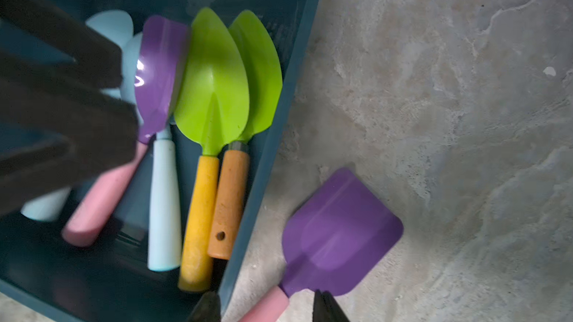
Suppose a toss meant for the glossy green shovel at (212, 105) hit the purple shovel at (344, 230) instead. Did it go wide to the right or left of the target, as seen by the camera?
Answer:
right
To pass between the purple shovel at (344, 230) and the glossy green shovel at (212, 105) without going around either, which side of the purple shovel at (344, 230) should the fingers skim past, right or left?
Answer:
left
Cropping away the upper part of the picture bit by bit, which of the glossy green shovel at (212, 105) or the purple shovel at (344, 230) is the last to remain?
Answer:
the purple shovel
